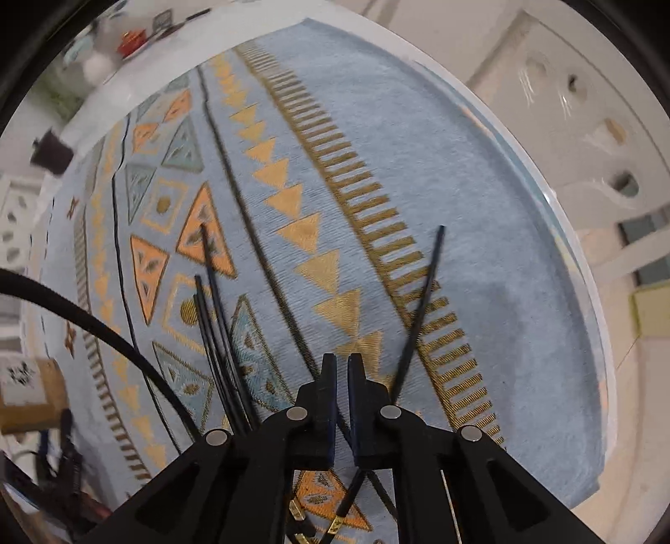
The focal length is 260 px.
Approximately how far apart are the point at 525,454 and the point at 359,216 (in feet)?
0.674

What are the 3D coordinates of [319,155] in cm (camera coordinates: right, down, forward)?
(-1.1, -9.8, 16.0)

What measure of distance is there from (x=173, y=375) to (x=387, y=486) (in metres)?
0.161

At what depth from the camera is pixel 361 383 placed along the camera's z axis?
0.098 m

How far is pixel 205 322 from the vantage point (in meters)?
0.151

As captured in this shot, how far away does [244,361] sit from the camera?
146 millimetres

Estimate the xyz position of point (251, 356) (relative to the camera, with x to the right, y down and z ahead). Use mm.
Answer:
(-51, 35, 146)

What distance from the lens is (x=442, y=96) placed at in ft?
0.491

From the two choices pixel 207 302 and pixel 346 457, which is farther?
pixel 207 302

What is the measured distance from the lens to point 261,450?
62 mm

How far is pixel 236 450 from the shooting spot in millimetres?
65

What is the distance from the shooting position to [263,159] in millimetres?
164

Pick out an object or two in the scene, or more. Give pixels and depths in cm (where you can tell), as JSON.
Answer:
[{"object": "single black chopstick", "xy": [418, 314], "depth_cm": 14.0}, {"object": "round table", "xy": [423, 62]}]

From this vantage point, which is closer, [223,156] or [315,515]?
[315,515]

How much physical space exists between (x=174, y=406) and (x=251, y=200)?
0.510ft

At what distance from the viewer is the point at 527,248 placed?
0.442 ft

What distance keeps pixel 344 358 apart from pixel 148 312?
0.149 m
